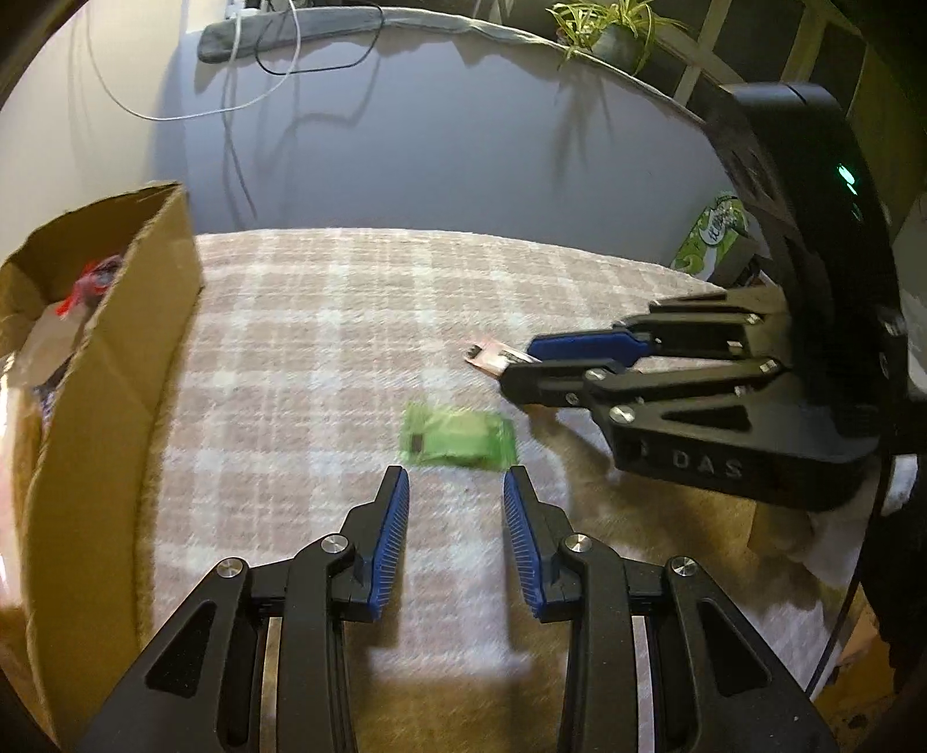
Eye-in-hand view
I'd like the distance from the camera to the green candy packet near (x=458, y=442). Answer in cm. 14.4 centimetres
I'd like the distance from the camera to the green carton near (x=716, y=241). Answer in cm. 64.0 centimetres
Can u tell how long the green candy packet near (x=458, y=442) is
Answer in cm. 4.9 centimetres
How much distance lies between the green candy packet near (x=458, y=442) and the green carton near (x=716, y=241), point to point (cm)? 87.9 centimetres
